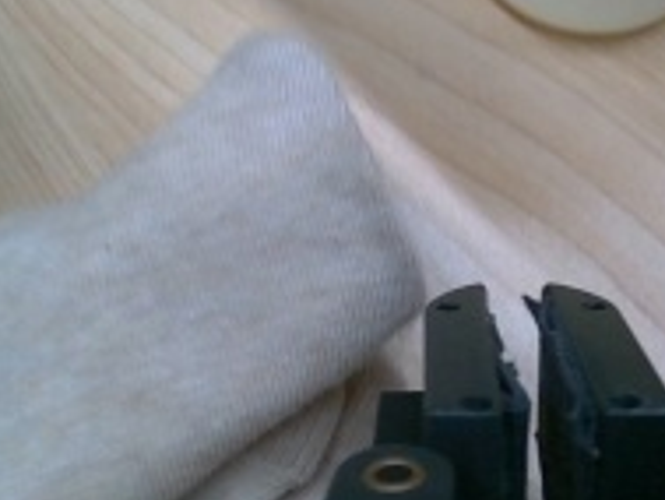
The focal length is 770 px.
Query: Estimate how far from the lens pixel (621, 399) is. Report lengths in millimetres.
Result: I'd say 64mm.
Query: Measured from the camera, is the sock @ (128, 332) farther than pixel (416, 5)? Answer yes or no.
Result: No
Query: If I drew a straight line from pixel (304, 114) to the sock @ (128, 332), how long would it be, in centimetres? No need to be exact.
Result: About 4cm apart.
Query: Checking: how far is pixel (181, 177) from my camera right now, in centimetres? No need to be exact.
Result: Roughly 10cm from the viewpoint.
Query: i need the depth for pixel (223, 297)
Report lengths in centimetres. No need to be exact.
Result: About 10cm.
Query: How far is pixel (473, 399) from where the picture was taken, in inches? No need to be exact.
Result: I'd estimate 3in.
